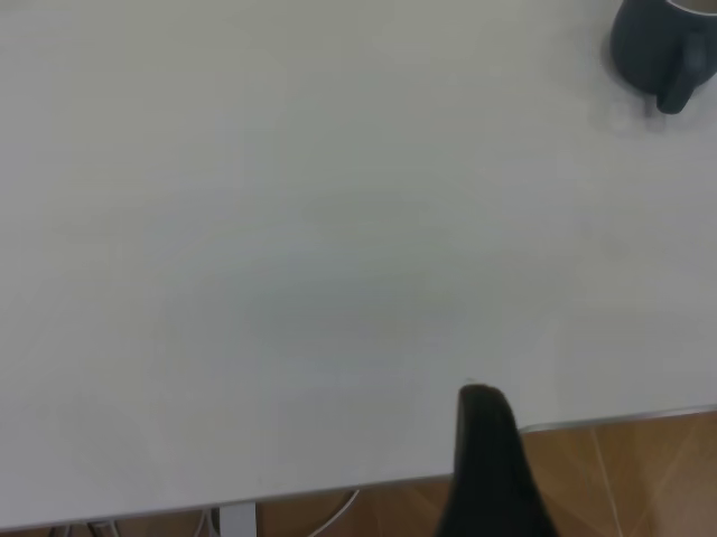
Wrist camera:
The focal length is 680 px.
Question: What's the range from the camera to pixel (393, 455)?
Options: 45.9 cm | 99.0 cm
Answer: 45.9 cm

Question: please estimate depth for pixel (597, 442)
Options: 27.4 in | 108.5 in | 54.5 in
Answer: 54.5 in

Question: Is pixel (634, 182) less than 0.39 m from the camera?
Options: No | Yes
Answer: No

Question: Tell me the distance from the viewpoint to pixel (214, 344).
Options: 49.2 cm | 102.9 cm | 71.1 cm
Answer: 49.2 cm

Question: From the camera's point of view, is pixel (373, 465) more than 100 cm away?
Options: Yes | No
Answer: No

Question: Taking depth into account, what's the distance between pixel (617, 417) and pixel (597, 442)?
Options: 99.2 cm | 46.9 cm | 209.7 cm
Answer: 99.2 cm

